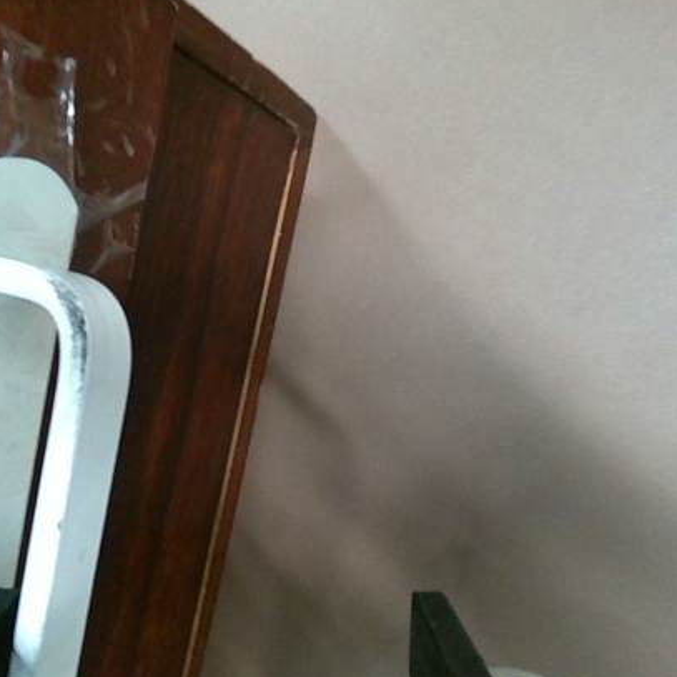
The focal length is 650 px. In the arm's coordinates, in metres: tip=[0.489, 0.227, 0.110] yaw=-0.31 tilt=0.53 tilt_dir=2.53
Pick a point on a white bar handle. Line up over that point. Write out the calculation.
White bar handle: at (67, 503)
Spot straight below the gripper: (376, 480)
Gap right in the picture ≈ -0.005 m
Gap up in the picture ≈ 0.026 m (measured parallel to the ground, though from here the point appears below the landing spot)
Picture right, in the arm's axes = (cos(yaw), sin(yaw)) = (cos(-0.31), sin(-0.31)) = (0.952, -0.305)
Picture up, in the arm's axes = (-sin(yaw), cos(yaw)) = (0.305, 0.952)
Move = gap right · picture right + gap up · picture up = -0.005 · (0.952, -0.305) + 0.026 · (0.305, 0.952) = (0.003, 0.026) m
New position = tip + move = (0.489, 0.227) + (0.003, 0.026) = (0.492, 0.253) m
Length of the move = √(0.003² + 0.026²) = 0.026 m
Already lined up (within 0.02 m)? 0.026 ≥ 0.02, so no
